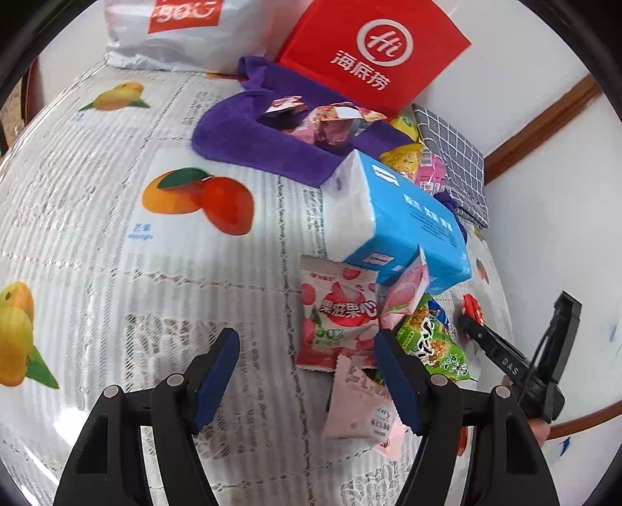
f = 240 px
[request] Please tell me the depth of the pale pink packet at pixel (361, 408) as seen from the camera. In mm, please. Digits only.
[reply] 121
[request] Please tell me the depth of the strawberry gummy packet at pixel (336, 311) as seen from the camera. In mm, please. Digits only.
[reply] 148
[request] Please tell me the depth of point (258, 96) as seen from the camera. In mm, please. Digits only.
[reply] 173
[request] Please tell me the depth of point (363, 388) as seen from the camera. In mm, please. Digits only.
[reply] 130
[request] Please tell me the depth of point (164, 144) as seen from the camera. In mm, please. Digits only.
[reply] 149
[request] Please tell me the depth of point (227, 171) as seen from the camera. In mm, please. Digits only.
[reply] 171
